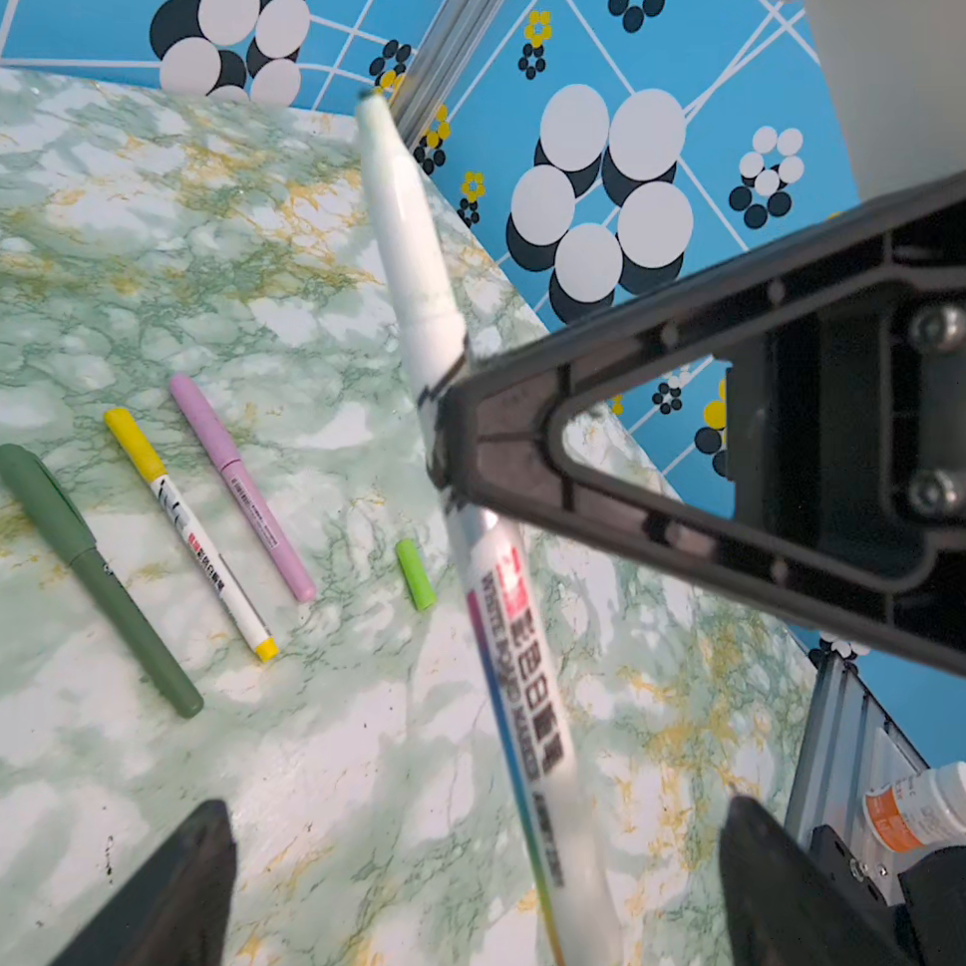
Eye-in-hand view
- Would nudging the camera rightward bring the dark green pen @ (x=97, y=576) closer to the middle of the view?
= no
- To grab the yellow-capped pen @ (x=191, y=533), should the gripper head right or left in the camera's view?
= left
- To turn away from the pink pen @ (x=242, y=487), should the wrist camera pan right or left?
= right
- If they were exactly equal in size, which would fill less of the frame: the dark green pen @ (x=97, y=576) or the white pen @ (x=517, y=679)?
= the dark green pen
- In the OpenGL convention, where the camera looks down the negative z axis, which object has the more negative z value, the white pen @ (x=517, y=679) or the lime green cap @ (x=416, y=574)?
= the lime green cap
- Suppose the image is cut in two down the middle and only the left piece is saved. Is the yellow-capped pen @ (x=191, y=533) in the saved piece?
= yes
